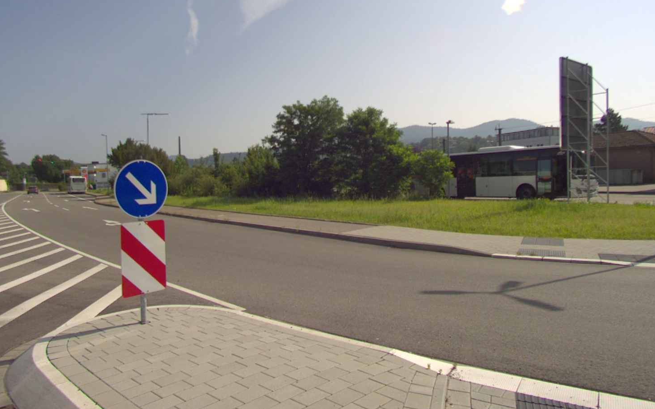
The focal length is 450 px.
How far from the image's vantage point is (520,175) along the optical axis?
2563cm

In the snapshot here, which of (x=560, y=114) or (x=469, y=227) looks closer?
(x=469, y=227)

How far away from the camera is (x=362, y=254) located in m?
10.2

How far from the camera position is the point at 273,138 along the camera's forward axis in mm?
32131

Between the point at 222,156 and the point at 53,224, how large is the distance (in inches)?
1100

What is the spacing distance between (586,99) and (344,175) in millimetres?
13772

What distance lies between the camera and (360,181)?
2752 centimetres

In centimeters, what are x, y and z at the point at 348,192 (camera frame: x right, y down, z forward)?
(139, -83, 3056)

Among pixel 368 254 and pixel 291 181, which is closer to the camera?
pixel 368 254

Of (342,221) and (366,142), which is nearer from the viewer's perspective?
(342,221)

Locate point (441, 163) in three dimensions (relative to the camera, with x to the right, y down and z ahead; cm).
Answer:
(633, -221, 2520)

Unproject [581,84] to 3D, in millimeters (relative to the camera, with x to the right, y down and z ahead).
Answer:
(10737, -4935, 19433)

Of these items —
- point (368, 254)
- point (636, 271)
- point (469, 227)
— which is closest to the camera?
point (636, 271)

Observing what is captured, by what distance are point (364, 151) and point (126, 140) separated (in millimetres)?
47754

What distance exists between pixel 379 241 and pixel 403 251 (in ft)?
5.87

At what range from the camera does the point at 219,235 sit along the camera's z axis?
47.3 ft

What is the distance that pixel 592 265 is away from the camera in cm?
856

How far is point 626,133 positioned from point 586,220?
133ft

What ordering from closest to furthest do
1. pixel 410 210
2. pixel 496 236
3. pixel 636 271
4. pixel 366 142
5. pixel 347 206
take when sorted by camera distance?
pixel 636 271 < pixel 496 236 < pixel 410 210 < pixel 347 206 < pixel 366 142

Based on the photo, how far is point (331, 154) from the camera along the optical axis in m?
30.0

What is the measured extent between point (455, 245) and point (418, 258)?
5.52 ft

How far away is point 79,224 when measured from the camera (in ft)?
62.1

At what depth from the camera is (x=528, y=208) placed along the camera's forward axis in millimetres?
15396
